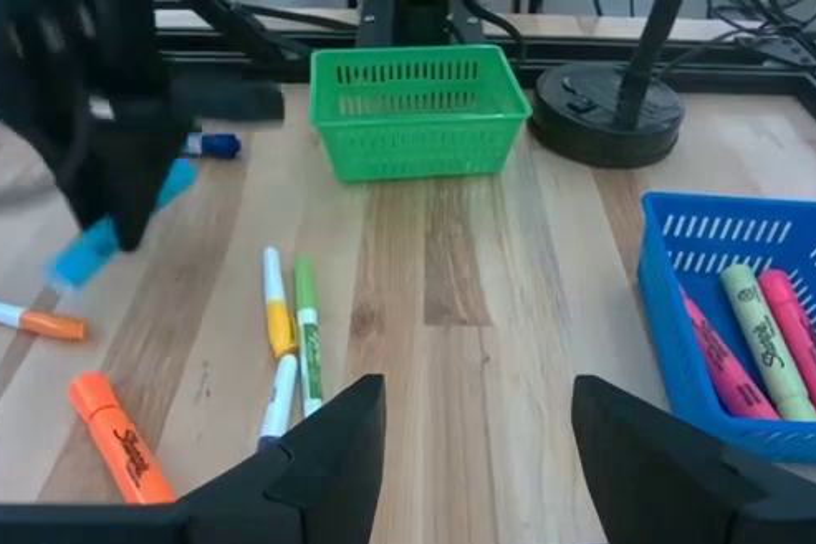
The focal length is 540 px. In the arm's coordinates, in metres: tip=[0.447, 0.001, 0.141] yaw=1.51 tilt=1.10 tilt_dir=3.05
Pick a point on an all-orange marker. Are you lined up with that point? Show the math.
All-orange marker: pixel (120, 437)
Going straight down, the gripper lands: below the image
Offset right in the image ≈ -0.146 m
Offset up in the image ≈ 0.060 m
Image right, in the arm's axes = (cos(yaw), sin(yaw)) = (cos(1.51), sin(1.51)) = (0.061, 0.998)
Image up, in the arm's axes = (-sin(yaw), cos(yaw)) = (-0.998, 0.061)
Move = offset right · image right + offset up · image up = -0.146 · (0.061, 0.998) + 0.060 · (-0.998, 0.061) = (-0.069, -0.142) m
Goal = tip + move = (0.447, 0.001) + (-0.069, -0.142) = (0.378, -0.141) m
Length of the move = √((-0.069)² + (-0.142)²) = 0.158 m
Lined up (within 0.02 m)? 0.158 ≥ 0.02, so no
